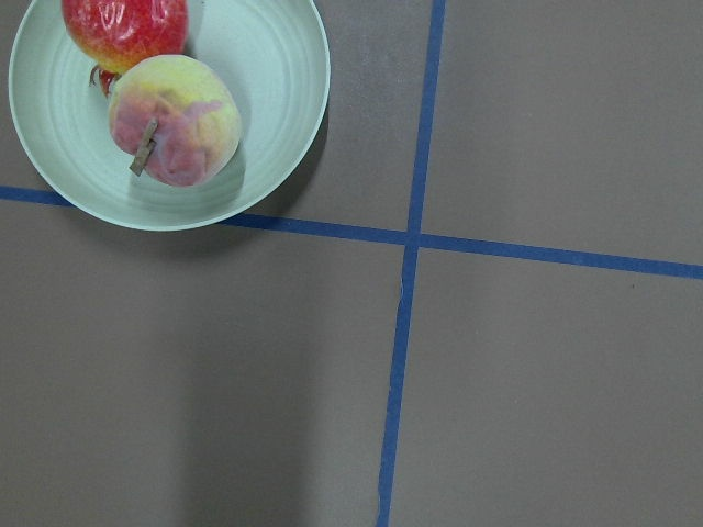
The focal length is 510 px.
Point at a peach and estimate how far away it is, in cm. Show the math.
Position in the image: (174, 90)
Endpoints: (149, 144), (218, 76)
Size in pixels = √((218 - 149)² + (144 - 76)²) = 97 px
Actual size ≈ 6.3 cm
Depth = focal length · actual size / size in pixels = 510 · 6.3 / 97 = 33.1 cm
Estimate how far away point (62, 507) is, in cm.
36.8
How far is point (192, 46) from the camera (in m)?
0.393
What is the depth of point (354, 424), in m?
0.375
